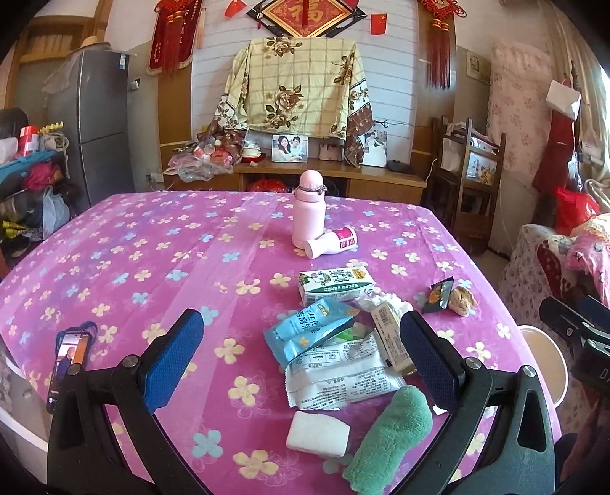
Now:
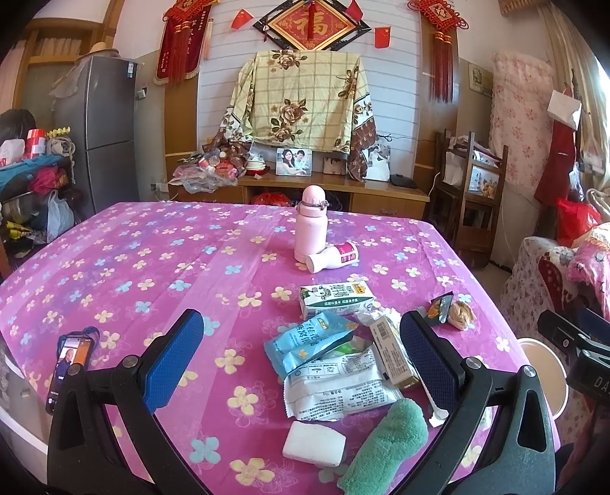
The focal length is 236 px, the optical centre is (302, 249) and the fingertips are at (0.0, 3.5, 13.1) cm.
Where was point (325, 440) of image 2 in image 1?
[328, 430]
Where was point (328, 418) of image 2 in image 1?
[331, 407]
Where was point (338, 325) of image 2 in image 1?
[338, 312]
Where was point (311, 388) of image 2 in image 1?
[313, 377]
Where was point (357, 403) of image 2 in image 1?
[360, 391]
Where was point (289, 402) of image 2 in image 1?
[291, 391]
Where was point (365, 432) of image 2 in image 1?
[369, 421]
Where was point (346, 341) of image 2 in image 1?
[347, 328]
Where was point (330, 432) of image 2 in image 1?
[333, 422]
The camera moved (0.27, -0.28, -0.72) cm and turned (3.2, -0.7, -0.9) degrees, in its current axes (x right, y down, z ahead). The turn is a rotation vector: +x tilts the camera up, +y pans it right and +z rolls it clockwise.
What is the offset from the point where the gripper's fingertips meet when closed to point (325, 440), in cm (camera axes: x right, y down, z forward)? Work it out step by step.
Match in image 1: (328, 430)
Lens distortion: too large to triangulate
Estimated depth ≈ 17.3 cm
Right of the camera ≈ 2.2 cm
Down from the camera ≈ 18.8 cm
Offset = (right, down, depth) - fingertips = (2.2, 18.8, 17.3) - (0.0, 3.5, 13.1) = (2.2, 15.3, 4.2) cm
Between the fingers? no
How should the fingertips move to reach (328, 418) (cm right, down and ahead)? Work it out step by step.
Match in image 1: (331, 407)
Lens distortion: too large to triangulate
Estimated depth ≈ 21.7 cm
Right of the camera ≈ 3.0 cm
Down from the camera ≈ 19.4 cm
Offset = (right, down, depth) - fingertips = (3.0, 19.4, 21.7) - (0.0, 3.5, 13.1) = (3.0, 15.9, 8.6) cm
Between the fingers? no
